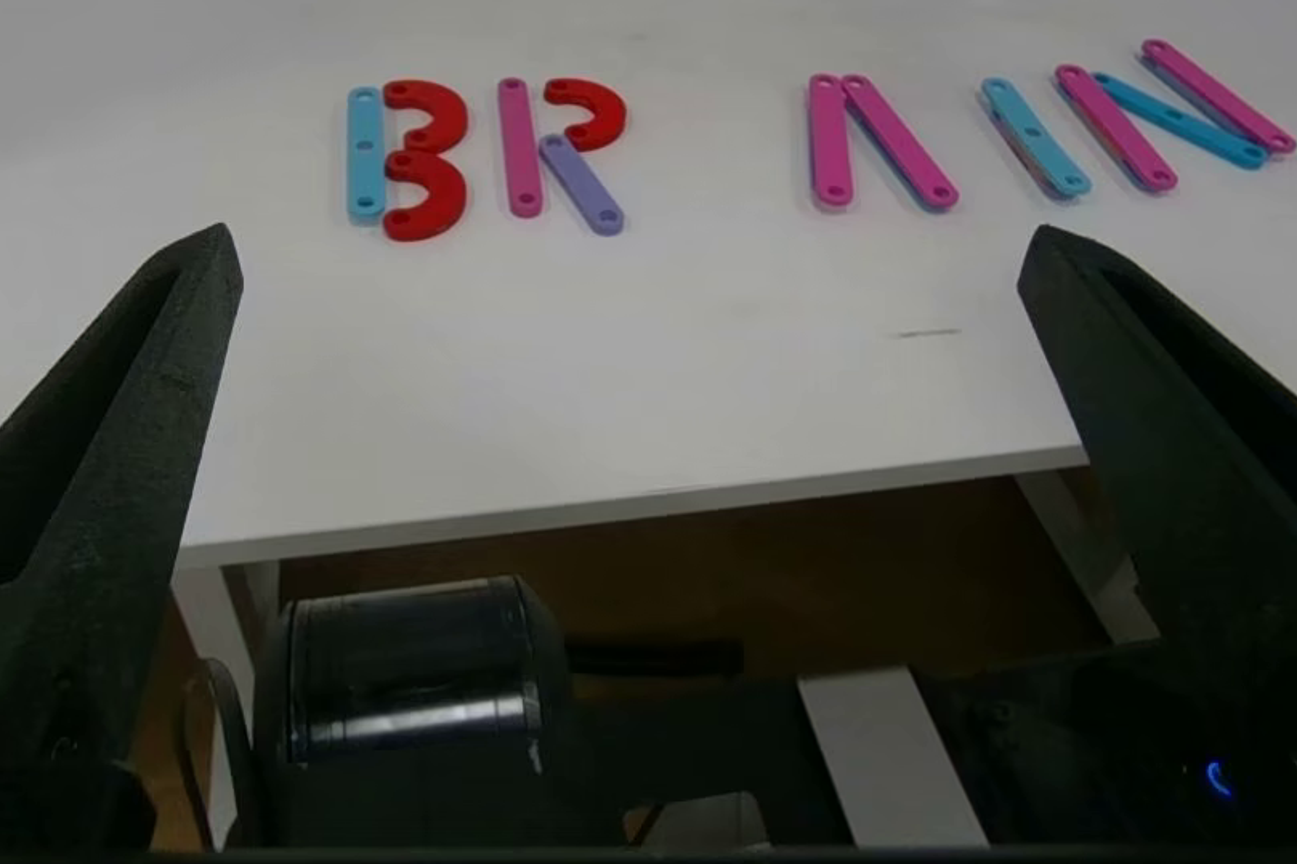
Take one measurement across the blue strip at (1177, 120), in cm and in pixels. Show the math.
True size ≈ 10.7 cm
Edge pixels: (1099, 82), (1264, 163)
Size in the image = √((1264 - 1099)² + (163 - 82)²) = 184 px
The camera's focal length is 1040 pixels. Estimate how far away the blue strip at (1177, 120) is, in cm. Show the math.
Depth = focal length · true size / size in the image = 1040 · 10.7 / 184 = 60.5 cm
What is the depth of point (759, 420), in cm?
46.0
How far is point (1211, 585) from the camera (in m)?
0.09
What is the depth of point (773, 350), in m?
0.49
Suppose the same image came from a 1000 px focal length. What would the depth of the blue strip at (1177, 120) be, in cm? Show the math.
Depth = focal length · true size / size in the image = 1000 · 10.7 / 184 = 58.2 cm
